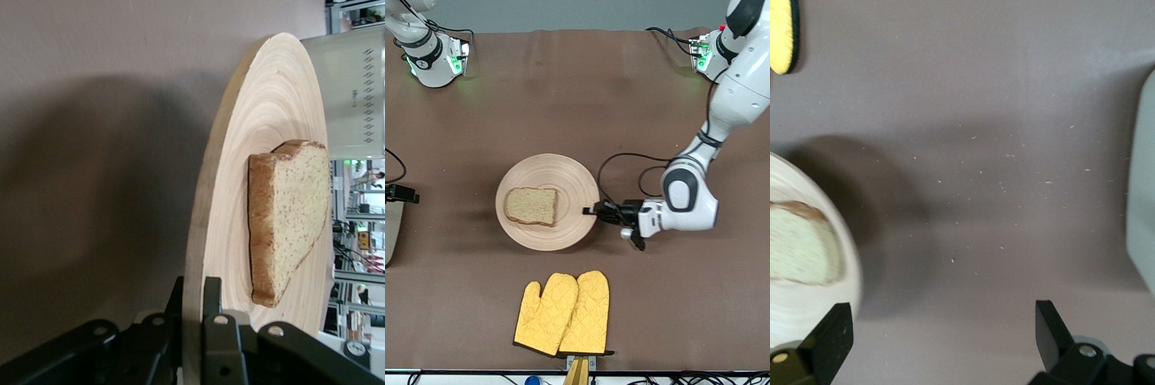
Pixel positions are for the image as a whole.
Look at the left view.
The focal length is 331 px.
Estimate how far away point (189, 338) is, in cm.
12.2
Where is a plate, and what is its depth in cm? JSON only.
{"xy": [233, 188], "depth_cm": 20.2}
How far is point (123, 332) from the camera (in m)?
0.119
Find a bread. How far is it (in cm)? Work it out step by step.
Position in the image: (284, 215)
Endpoints: (288, 141), (288, 285)
Size in the image = 285 - 141 = 144 px
Actual size ≈ 11.2 cm
Distance = focal length × actual size / size in the image = 331 × 11.2 / 144 = 25.7 cm
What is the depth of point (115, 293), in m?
0.209
